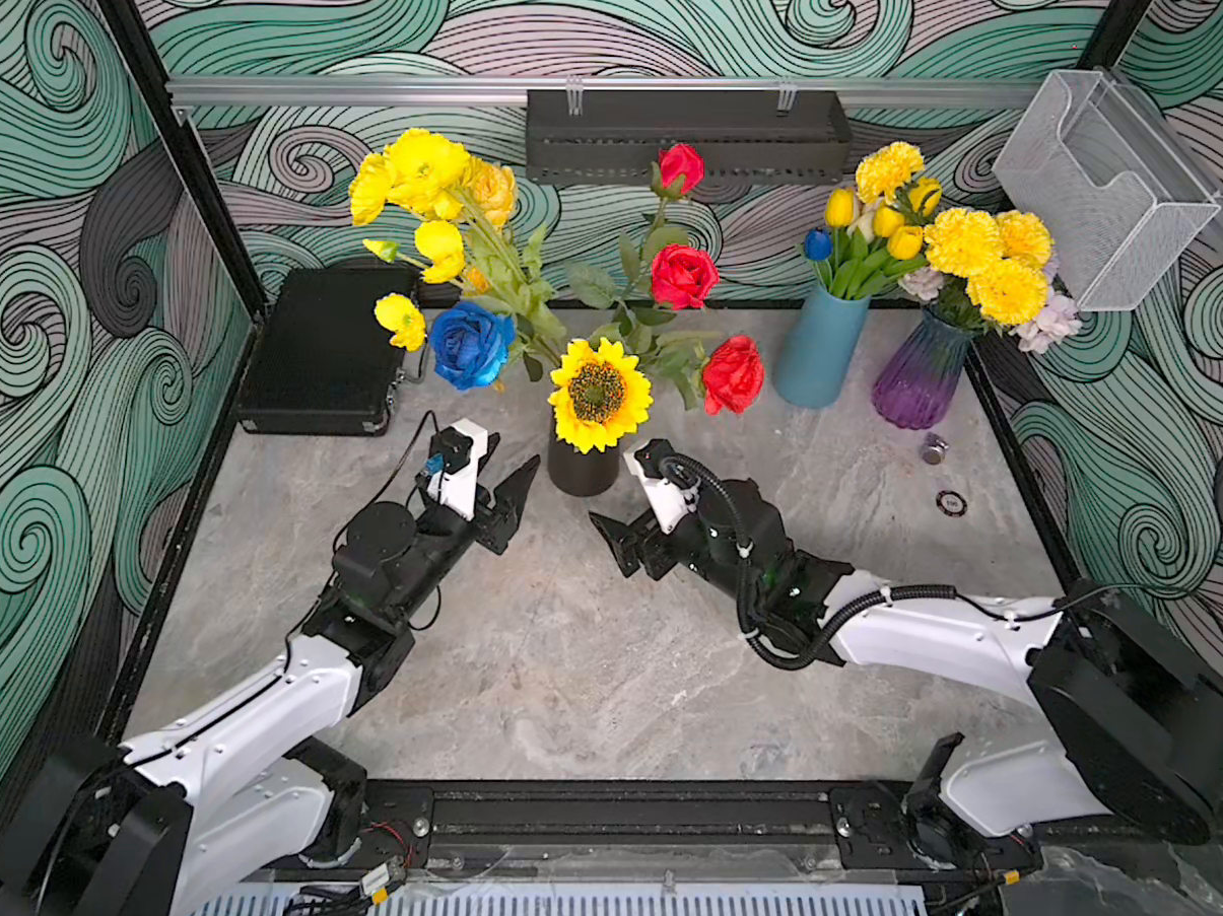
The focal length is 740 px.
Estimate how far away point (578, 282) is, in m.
0.697
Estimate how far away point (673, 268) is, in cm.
62.4
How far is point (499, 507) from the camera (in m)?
0.723
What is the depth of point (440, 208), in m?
0.646
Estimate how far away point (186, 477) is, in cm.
106.5
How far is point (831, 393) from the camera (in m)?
1.093
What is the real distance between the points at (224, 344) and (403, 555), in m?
0.737
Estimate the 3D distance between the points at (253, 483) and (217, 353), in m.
0.254
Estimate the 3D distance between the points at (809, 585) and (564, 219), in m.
0.706
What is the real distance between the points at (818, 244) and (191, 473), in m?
0.924
